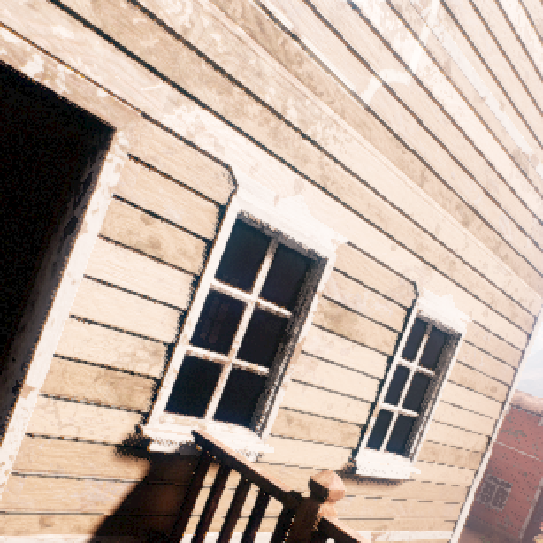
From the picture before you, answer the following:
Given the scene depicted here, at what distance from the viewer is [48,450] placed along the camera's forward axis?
309 cm

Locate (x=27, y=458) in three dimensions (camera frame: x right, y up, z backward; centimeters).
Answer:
(-124, -99, -303)

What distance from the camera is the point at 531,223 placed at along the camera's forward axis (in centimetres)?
575

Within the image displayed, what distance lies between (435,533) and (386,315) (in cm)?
295

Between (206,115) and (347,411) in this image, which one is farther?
(347,411)

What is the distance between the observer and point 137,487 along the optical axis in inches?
135

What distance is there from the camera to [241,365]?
3.82 meters

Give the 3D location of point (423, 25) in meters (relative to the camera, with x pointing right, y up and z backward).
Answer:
(1.11, 1.70, -4.27)

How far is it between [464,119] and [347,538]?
359cm

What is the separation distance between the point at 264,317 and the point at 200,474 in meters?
6.42

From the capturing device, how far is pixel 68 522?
10.5 ft

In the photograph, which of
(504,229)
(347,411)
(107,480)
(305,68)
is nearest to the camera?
(107,480)

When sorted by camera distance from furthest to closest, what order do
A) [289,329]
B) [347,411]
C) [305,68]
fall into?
[347,411] → [289,329] → [305,68]

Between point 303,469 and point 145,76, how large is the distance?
2.86 metres

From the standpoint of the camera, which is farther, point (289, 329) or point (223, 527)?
point (289, 329)

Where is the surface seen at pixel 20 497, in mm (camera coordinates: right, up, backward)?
(-1292, -1196, -3031)

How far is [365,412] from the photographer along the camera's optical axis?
463 centimetres

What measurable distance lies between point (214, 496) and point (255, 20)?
8.82 ft

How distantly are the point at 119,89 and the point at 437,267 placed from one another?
292cm

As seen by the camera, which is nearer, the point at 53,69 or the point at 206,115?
the point at 53,69

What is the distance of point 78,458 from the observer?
10.5ft

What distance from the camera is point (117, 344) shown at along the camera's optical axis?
10.6ft

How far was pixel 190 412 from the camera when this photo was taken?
8.11 meters
